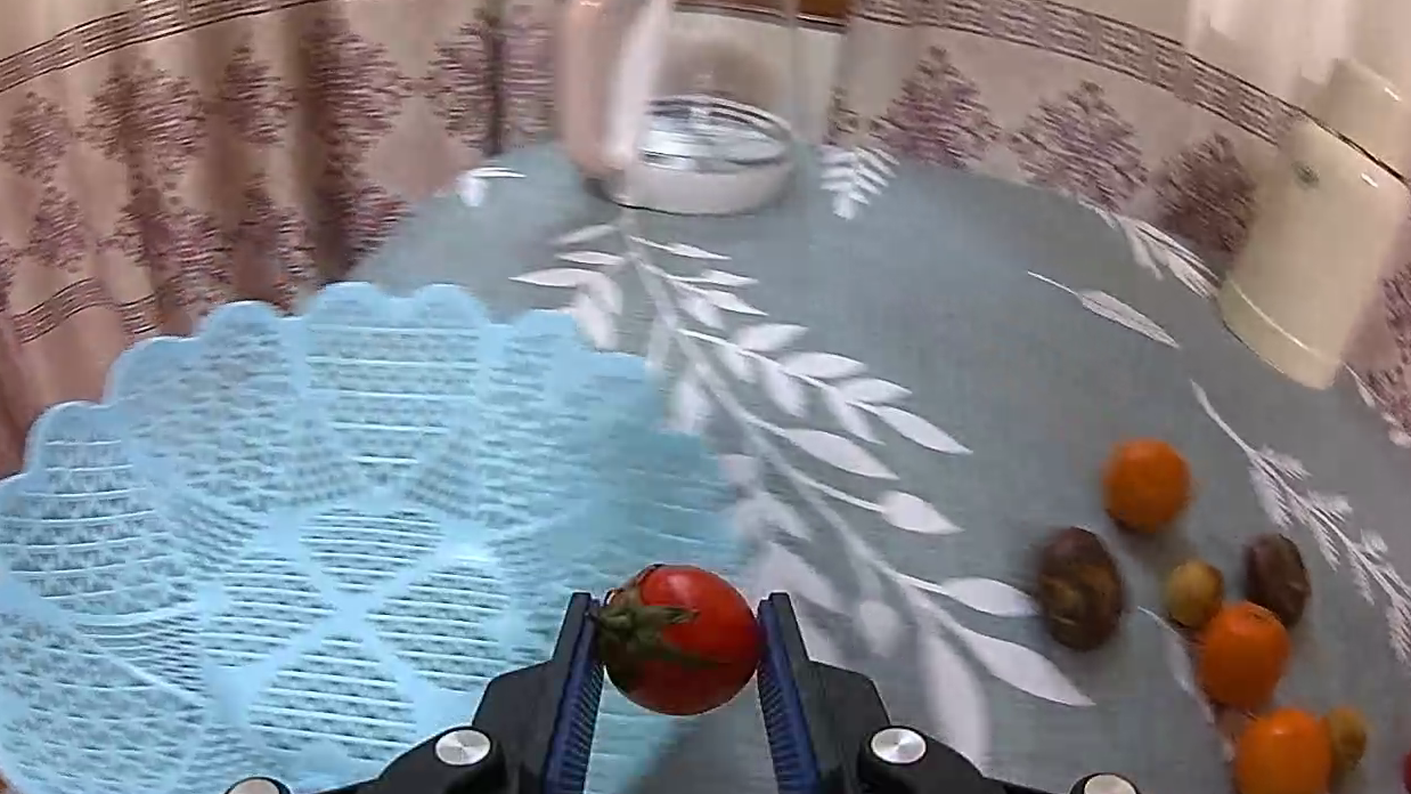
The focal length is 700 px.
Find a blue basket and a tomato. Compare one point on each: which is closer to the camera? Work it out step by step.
Blue basket: at (147, 561), depth: about 17.5 cm
Tomato: at (683, 641), depth: about 10.6 cm
Depths: 10.6 < 17.5
Closer: tomato
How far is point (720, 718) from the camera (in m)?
0.186
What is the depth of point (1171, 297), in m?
0.423
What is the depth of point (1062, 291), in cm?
39.5
